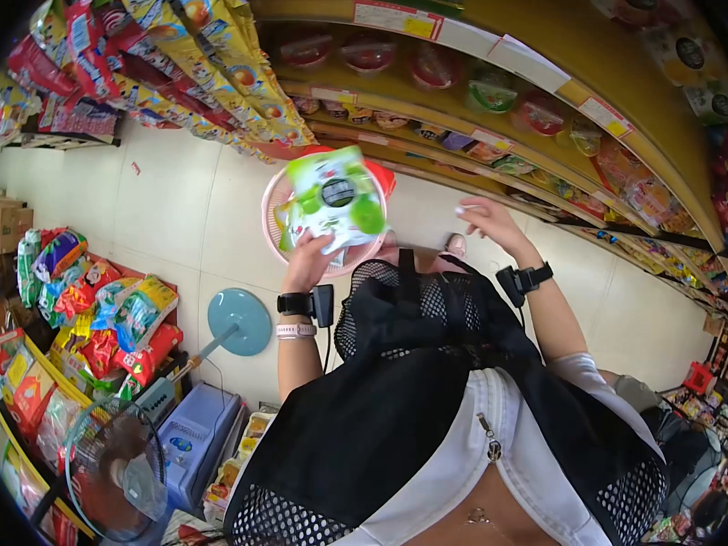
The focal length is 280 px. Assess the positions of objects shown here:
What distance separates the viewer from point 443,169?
102.4cm

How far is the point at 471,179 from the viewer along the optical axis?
1.032m

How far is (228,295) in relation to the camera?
57.99 inches

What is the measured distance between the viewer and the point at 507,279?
1.367 feet

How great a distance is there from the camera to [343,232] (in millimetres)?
448

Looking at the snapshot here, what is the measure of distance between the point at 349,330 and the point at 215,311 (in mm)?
1283

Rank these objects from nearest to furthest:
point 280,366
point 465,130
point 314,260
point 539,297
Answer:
point 539,297
point 280,366
point 314,260
point 465,130

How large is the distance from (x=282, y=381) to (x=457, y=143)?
0.689 meters

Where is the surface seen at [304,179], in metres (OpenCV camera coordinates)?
(-0.109, -0.169, 0.483)

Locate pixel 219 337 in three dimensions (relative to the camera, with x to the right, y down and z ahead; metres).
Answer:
(-0.660, 0.293, 1.134)

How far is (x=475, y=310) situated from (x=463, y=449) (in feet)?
0.890

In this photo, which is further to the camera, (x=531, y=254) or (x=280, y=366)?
(x=280, y=366)

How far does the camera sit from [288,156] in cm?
83.8

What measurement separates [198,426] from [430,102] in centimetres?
155.9

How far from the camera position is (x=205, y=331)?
1386 millimetres

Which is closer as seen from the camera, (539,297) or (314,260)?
(539,297)

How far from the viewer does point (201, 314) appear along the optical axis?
1347 millimetres

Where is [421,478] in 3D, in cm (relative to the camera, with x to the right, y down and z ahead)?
(3.3, 12.6, 13.4)

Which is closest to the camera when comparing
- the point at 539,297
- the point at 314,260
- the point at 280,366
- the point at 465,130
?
the point at 539,297

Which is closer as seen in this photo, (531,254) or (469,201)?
(531,254)

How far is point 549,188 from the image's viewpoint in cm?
70.7

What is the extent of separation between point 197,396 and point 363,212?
142.1cm

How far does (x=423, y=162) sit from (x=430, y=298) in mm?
790
